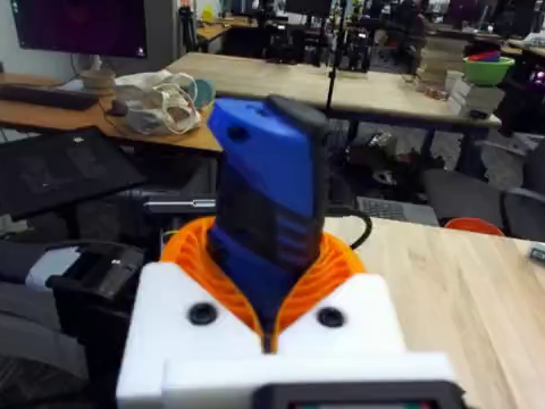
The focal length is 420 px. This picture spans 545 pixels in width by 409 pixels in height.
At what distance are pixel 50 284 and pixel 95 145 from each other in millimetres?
737

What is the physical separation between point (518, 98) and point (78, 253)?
4.149 metres

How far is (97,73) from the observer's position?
5.459 ft

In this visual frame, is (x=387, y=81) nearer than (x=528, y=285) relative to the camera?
No

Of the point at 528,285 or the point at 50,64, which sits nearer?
the point at 528,285

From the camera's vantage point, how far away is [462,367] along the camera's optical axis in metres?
0.586

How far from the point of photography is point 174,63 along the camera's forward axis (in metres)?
2.468

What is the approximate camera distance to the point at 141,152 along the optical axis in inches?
53.49

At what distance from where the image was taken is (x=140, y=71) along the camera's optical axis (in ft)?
8.404

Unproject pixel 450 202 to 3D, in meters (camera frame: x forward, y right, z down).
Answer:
(1.627, 0.682, -0.007)

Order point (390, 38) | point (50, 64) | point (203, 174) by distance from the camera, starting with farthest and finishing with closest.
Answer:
point (390, 38)
point (50, 64)
point (203, 174)

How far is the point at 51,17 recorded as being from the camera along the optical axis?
5.219ft

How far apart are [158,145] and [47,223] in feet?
2.881

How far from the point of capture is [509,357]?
0.614m

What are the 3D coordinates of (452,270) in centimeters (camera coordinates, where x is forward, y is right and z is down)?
(77.5, 32.8, 12.2)

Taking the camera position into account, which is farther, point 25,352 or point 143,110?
point 143,110

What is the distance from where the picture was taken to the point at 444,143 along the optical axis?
125.28 inches

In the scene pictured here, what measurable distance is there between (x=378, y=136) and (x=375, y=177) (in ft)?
0.934

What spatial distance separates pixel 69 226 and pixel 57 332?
2.216ft

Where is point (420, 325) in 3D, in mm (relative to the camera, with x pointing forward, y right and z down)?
(644, 225, 184)

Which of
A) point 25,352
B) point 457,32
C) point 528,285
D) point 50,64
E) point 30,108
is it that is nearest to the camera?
point 25,352

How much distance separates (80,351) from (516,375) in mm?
560

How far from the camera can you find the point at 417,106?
2.110 meters
